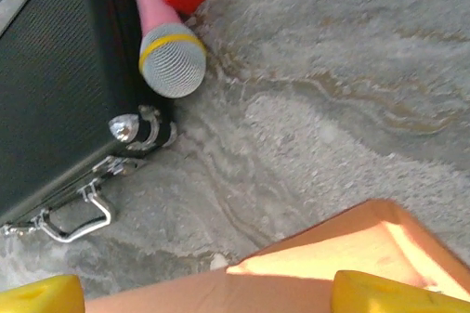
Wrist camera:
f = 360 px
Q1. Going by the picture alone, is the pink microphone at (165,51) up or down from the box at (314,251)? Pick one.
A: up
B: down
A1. A: up

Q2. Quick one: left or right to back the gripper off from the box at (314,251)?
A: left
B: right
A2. A: left

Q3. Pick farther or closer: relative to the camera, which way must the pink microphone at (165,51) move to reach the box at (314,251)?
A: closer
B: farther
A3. A: closer

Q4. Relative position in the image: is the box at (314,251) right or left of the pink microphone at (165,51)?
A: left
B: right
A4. B: right

